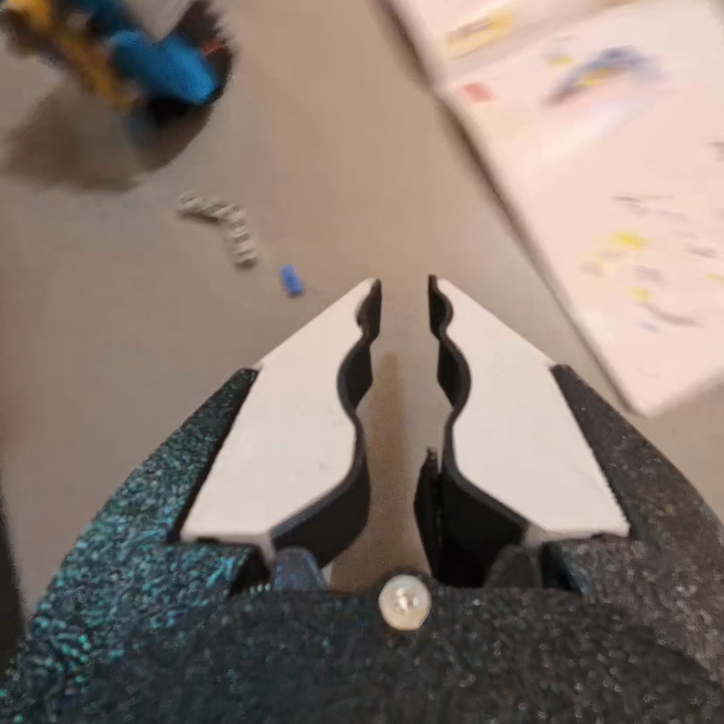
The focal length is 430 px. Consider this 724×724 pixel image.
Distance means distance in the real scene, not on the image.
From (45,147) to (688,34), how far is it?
33.1cm

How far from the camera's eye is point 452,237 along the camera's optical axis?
200 millimetres

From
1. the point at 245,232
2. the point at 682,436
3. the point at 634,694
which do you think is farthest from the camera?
the point at 245,232

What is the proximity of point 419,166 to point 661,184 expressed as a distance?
114mm

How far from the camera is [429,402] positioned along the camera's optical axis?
0.194m

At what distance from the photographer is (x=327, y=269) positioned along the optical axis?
0.209 metres

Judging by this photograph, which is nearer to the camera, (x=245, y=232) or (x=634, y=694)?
(x=634, y=694)

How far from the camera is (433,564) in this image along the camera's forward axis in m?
0.186

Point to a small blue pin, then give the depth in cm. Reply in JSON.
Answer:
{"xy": [292, 280], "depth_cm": 21.1}

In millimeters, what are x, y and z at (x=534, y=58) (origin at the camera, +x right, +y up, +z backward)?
(85, 149, -191)

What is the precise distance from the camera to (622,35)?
180 mm

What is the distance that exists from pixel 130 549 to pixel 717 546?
0.271ft

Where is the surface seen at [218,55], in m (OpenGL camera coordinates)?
(-0.072, 0.157, -0.217)

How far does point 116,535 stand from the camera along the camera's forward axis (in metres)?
0.070

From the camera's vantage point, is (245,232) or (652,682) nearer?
(652,682)

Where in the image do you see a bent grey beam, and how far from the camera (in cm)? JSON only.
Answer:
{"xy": [236, 219], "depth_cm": 21.6}

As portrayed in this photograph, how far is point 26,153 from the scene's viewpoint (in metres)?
0.246

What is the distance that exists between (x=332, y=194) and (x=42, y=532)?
0.661 ft

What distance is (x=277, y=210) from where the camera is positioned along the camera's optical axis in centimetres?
21.8
